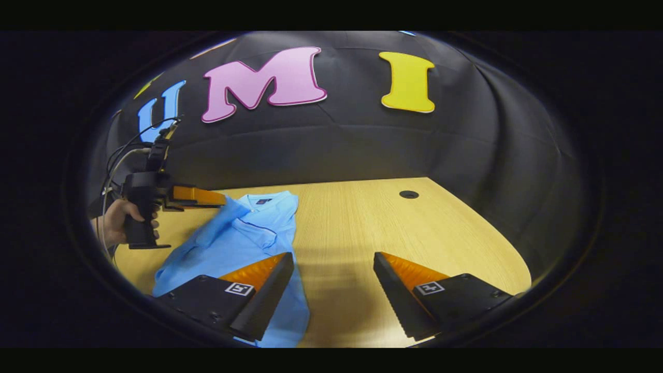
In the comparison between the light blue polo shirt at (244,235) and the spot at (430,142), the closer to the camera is the light blue polo shirt at (244,235).
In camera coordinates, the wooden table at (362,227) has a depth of 31 cm.
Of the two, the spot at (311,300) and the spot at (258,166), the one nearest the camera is the spot at (311,300).
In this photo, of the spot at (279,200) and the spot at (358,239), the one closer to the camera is the spot at (358,239).
